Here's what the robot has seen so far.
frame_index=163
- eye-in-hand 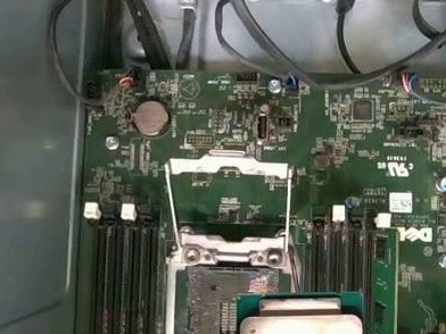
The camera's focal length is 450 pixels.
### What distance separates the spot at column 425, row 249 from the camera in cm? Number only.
24.4

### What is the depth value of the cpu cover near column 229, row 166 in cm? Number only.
26.3

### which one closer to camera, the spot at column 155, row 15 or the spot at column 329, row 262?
spot at column 329, row 262

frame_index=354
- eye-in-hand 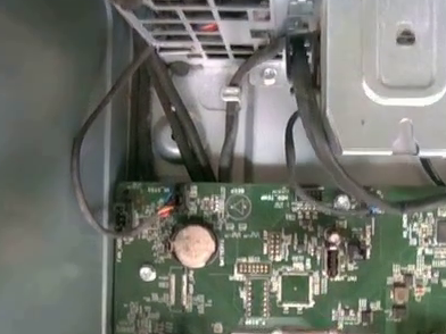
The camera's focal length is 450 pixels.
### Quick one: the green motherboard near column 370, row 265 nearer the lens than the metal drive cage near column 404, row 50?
nope

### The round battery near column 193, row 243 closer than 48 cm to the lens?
yep

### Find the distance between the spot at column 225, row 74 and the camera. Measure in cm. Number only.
24.0

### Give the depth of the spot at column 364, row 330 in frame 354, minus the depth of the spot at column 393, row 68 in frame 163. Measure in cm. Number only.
-3.8

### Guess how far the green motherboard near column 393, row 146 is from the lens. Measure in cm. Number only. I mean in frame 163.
25.2

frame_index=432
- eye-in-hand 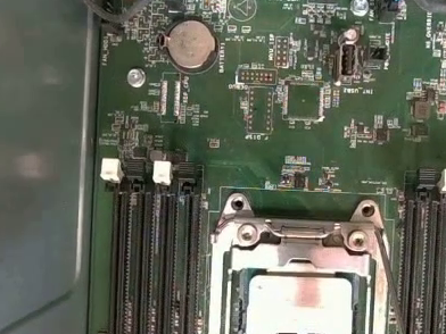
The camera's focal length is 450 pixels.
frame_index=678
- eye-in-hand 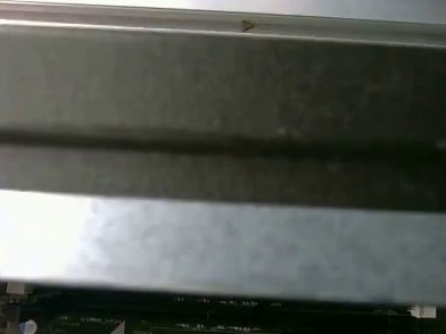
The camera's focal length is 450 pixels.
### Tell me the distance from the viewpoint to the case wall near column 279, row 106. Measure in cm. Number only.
3.2

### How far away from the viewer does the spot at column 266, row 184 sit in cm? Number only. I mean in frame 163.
26.0

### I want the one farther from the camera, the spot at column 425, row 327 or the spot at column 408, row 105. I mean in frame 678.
spot at column 425, row 327

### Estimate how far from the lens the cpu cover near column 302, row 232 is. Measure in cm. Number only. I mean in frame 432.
18.6

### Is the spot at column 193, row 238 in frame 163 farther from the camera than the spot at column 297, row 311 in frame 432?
yep

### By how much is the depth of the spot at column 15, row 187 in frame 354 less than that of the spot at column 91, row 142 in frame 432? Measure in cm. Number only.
5.1

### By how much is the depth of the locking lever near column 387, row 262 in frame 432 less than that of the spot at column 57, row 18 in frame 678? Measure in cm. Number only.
4.6

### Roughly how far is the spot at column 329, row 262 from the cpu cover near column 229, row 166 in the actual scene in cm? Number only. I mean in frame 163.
7.9

